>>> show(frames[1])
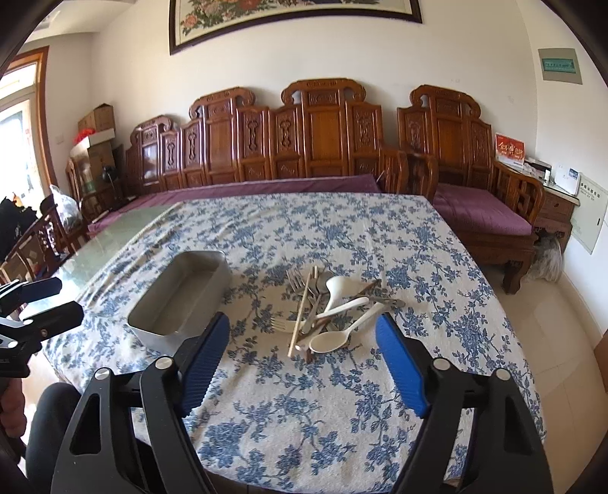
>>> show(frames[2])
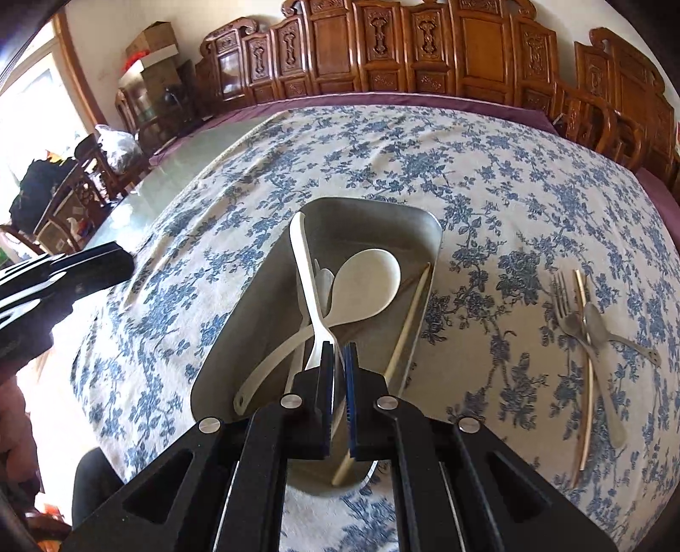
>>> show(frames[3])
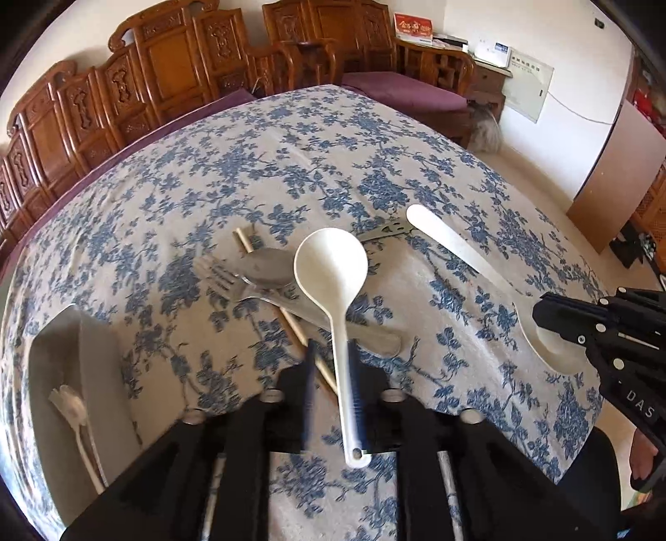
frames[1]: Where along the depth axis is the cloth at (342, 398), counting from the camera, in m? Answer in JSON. {"answer_m": 0.239}
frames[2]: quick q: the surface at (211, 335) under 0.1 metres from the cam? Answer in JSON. {"answer": false}
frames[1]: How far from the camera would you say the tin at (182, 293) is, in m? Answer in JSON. {"answer_m": 0.413}
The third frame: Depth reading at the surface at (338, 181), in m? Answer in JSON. {"answer_m": 0.275}
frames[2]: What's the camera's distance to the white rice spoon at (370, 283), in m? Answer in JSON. {"answer_m": 0.203}
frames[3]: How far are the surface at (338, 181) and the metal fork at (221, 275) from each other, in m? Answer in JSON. {"answer_m": 0.164}
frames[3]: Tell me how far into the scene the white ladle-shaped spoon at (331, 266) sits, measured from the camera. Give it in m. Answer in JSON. {"answer_m": 0.185}
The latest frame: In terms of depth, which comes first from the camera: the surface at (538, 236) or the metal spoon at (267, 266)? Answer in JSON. {"answer": "metal spoon at (267, 266)"}
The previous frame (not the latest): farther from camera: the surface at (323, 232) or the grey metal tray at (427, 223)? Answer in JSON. {"answer": "surface at (323, 232)"}
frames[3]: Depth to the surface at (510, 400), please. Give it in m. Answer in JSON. {"answer_m": 0.147}
